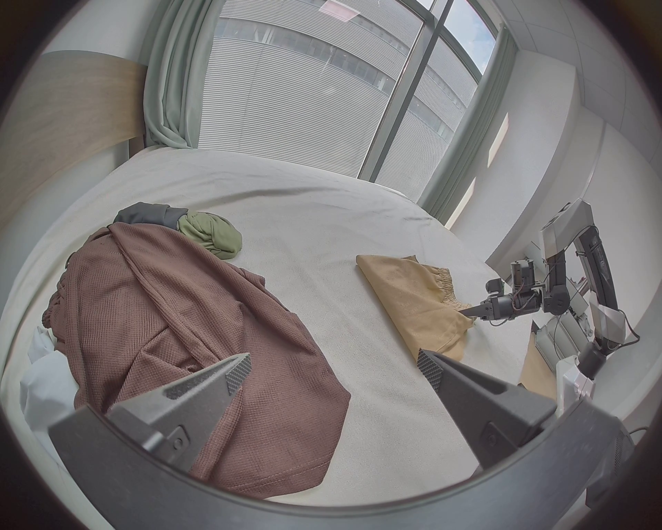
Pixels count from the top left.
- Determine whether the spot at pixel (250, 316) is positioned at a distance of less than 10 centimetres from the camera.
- no
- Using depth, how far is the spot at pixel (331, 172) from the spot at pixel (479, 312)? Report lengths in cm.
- 120.4 centimetres
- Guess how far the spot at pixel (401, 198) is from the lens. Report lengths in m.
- Maybe 1.321 metres.
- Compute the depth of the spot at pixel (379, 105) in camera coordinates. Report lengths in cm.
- Roughly 107.5 centimetres.
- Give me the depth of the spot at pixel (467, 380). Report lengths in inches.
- Looks like 2.0 inches.
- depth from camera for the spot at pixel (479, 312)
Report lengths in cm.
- The depth is 30.6 centimetres.
